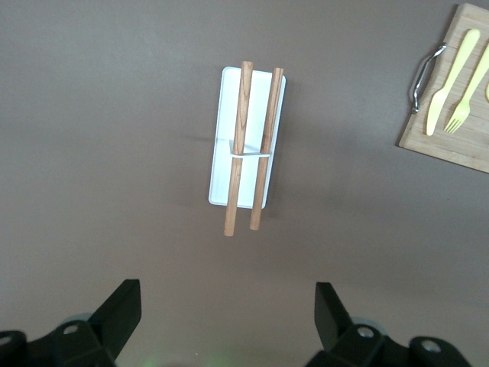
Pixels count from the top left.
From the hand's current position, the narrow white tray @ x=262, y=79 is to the right.
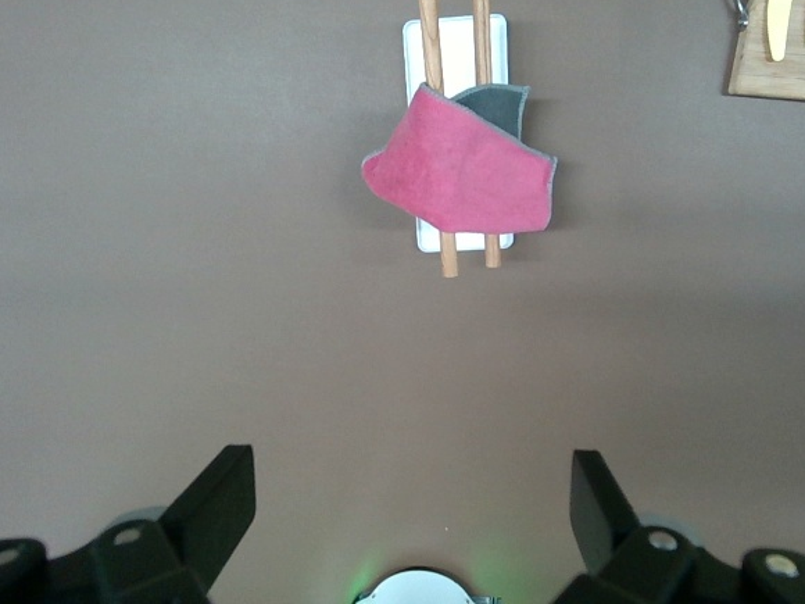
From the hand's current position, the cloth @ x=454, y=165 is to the right.
